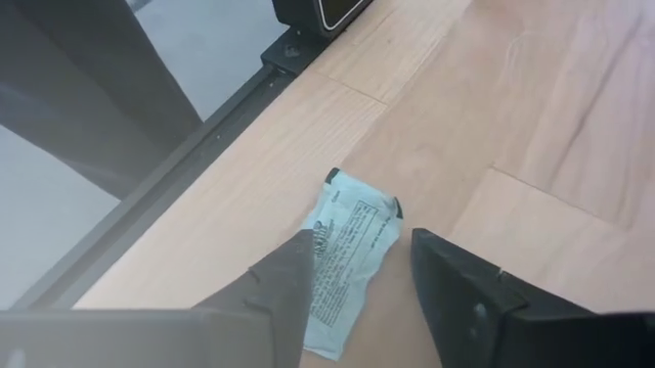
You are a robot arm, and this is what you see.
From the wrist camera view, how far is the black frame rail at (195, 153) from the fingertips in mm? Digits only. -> 67
